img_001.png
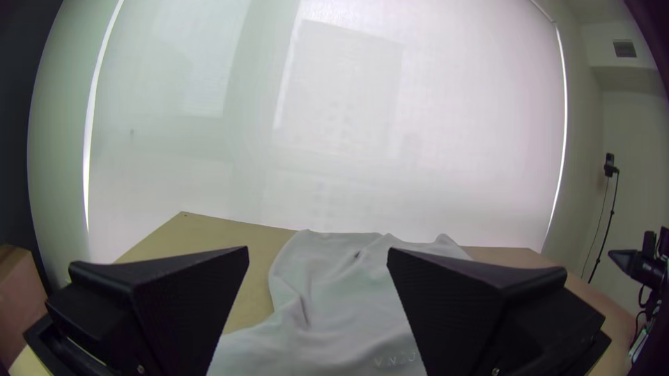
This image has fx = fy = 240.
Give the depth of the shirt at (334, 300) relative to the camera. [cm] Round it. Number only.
32
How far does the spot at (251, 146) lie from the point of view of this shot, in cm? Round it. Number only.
55
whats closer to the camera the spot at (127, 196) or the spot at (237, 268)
spot at (237, 268)
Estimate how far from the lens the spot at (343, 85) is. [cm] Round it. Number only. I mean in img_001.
54
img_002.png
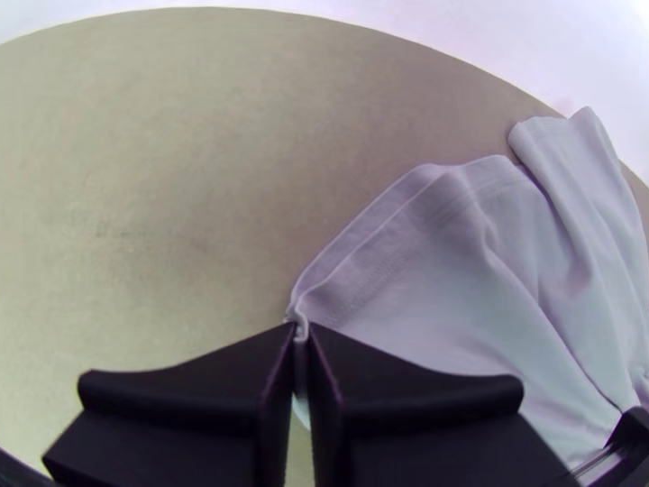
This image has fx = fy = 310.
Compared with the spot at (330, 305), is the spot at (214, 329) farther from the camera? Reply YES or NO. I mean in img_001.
NO
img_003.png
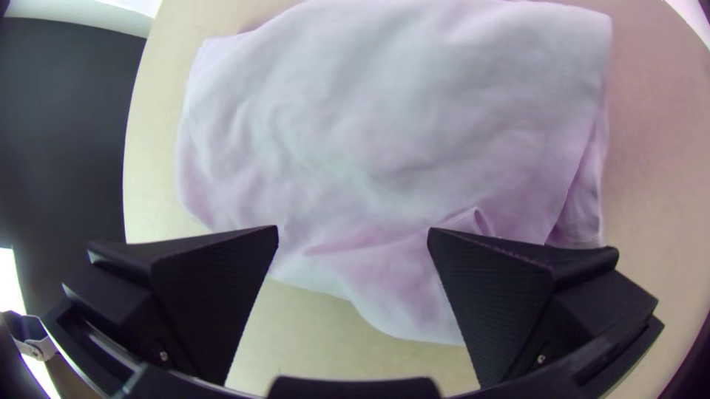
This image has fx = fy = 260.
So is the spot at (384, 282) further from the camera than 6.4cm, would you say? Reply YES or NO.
YES
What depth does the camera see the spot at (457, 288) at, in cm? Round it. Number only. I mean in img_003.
8
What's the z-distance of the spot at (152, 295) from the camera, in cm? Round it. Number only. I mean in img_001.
4
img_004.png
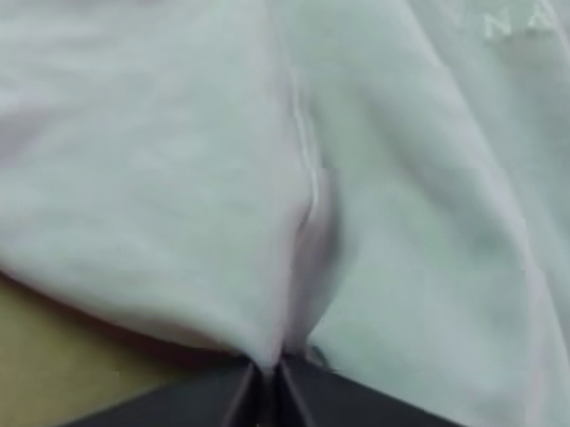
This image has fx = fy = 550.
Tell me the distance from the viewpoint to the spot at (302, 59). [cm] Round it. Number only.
14
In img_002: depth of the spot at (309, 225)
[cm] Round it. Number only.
13
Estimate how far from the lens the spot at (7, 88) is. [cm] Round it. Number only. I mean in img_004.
12
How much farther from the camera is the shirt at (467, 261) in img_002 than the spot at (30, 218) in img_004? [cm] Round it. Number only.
3
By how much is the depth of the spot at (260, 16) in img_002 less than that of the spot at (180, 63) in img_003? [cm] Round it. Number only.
12
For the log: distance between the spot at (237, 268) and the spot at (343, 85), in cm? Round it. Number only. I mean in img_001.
54
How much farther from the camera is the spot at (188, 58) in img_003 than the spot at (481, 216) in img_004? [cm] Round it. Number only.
13
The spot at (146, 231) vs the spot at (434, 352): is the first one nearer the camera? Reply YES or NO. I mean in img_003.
NO
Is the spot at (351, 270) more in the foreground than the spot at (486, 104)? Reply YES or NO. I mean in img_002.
YES
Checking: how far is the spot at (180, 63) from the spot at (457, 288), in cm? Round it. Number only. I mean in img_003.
38
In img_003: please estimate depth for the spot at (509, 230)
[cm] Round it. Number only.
10
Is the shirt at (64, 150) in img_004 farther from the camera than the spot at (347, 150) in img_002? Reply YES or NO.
NO
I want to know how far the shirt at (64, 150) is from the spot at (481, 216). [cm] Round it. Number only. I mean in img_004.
10
